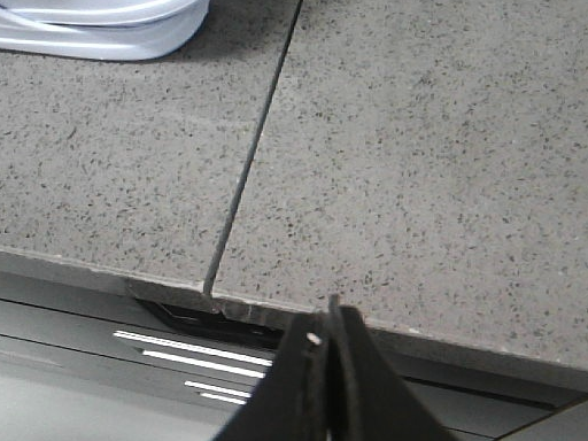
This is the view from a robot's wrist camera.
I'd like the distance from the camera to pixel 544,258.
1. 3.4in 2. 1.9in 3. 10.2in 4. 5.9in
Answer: 3
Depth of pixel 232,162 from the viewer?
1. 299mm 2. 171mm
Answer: 1
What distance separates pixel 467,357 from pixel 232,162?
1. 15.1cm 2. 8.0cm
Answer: 1
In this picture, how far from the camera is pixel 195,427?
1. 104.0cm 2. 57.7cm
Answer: 1
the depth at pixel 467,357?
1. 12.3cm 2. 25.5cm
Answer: 2
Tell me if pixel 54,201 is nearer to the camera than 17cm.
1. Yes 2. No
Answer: 2
